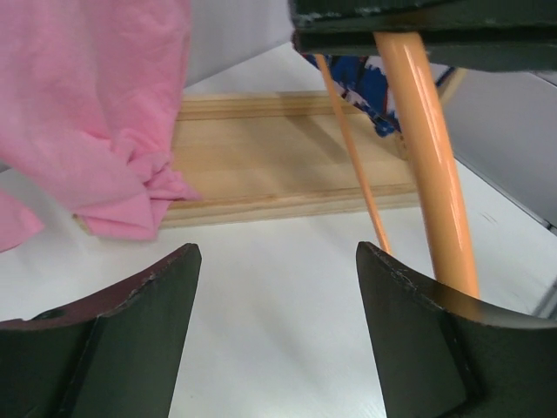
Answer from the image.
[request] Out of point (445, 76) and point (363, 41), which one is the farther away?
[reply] Point (445, 76).
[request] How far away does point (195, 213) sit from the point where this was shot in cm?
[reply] 49.9 cm.
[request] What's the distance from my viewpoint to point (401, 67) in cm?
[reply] 9.1 cm.
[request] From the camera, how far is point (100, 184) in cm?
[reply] 40.7 cm.
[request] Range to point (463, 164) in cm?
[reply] 65.3 cm.
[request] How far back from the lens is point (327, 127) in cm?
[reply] 64.1 cm.
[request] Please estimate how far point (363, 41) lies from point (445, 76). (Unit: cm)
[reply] 29.2 cm.
